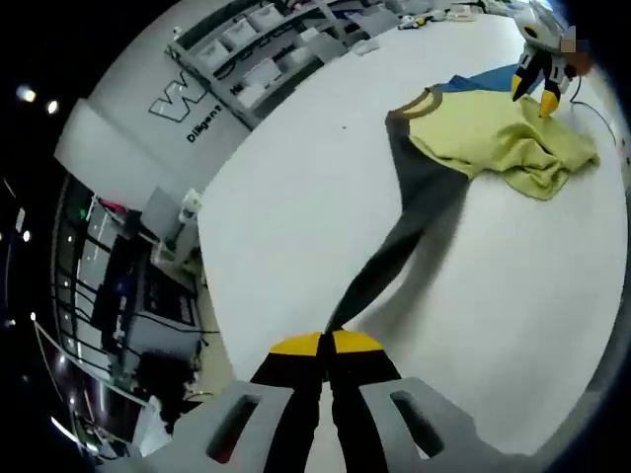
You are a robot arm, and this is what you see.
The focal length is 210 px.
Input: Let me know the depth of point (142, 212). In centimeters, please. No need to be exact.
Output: 160 cm
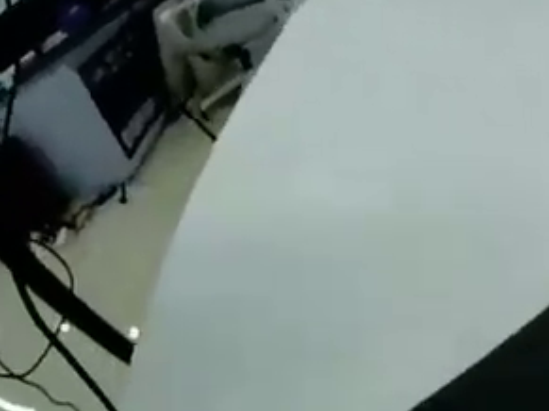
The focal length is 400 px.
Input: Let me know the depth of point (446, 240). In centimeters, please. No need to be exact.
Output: 18 cm
